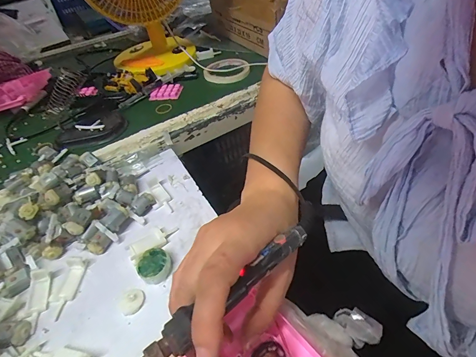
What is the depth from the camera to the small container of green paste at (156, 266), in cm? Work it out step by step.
Opposite edges: (135, 266), (172, 266)
Physical size across the view ≈ 3.9 cm
Size in the image = 172 − 135 = 37 px
Focal length ≈ 300 px
Depth = focal length × physical size / size in the image = 300 × 3.9 / 37 = 31.6 cm
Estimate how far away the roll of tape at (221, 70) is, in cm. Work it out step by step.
Opposite edges: (203, 74), (250, 68)
Physical size across the view ≈ 10.5 cm
Size in the image = √((250 − 203)² + (74 − 68)²) = 47 px
Depth = focal length × physical size / size in the image = 300 × 10.5 / 47 = 67.0 cm
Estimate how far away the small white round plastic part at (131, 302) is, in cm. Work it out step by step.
Opposite edges: (132, 289), (132, 315)
Physical size across the view ≈ 2.6 cm
Size in the image = 315 − 289 = 26 px
Depth = focal length × physical size / size in the image = 300 × 2.6 / 26 = 30.0 cm
